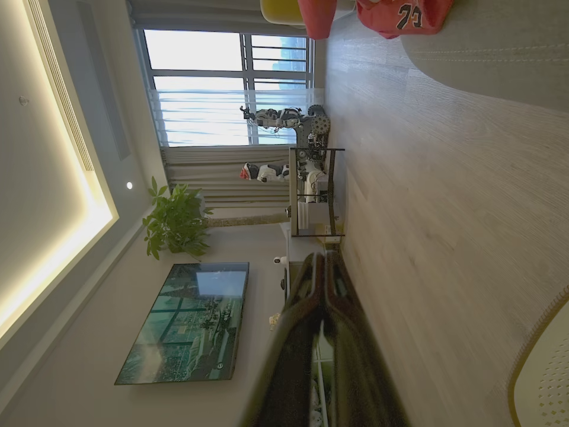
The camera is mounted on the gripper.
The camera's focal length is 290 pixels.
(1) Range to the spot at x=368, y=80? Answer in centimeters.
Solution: 164.6
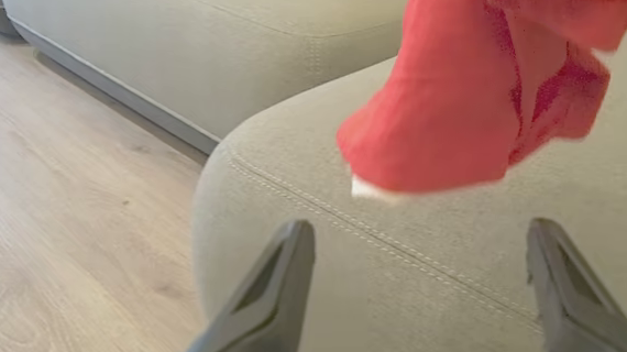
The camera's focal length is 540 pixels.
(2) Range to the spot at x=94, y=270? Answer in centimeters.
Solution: 87.6
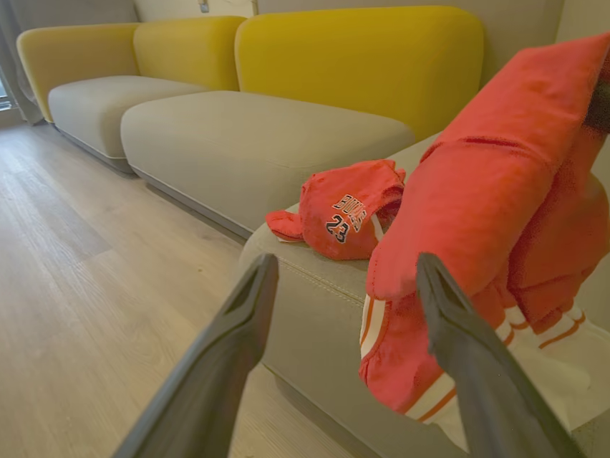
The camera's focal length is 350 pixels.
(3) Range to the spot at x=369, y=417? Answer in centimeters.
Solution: 45.2
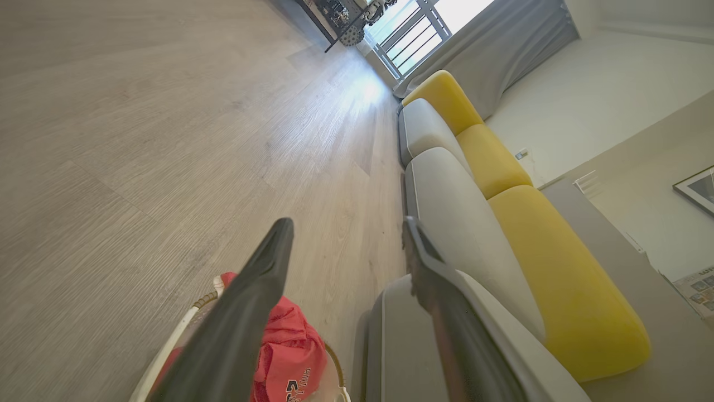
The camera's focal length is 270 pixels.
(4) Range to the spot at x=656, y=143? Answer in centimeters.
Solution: 183.6
